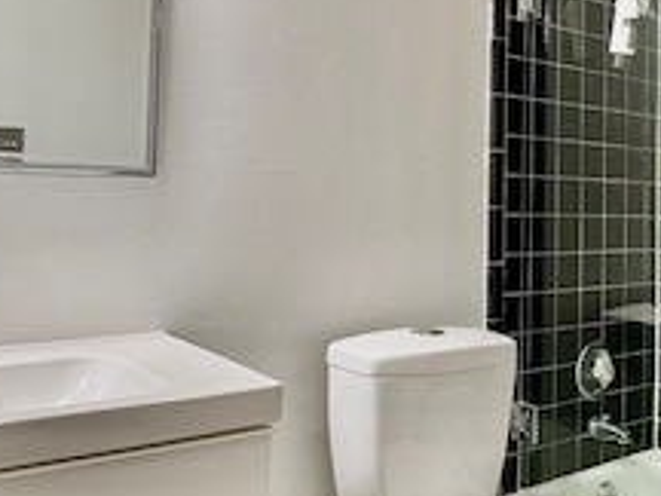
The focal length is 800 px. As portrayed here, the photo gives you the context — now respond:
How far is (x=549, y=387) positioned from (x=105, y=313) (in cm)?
125

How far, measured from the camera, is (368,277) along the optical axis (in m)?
1.97

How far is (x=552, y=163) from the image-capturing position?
2222mm

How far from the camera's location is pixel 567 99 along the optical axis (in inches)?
87.2

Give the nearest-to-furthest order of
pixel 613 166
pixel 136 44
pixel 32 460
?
pixel 32 460, pixel 136 44, pixel 613 166

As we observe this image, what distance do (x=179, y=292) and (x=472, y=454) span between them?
749mm

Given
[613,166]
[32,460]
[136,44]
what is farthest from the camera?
[613,166]

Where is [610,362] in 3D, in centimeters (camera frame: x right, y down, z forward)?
(83, 33, 233)

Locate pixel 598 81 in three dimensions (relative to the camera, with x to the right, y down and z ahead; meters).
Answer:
(0.77, -0.48, 2.21)

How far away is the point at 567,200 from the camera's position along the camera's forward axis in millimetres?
2240

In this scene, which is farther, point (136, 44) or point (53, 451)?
point (136, 44)

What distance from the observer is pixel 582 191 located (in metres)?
2.25

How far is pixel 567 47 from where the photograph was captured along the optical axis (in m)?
2.19

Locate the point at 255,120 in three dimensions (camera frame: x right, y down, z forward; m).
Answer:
(-0.16, -0.28, 1.76)

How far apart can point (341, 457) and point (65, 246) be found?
74 cm

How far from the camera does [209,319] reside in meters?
1.74

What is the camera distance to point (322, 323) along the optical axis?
1.89 meters

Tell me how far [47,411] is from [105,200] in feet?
2.00

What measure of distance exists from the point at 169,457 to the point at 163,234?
1.96 ft

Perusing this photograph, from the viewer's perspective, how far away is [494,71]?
2.15 meters

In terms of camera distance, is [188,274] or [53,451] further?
[188,274]

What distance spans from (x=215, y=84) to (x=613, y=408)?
1.48m

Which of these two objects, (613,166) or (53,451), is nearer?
(53,451)
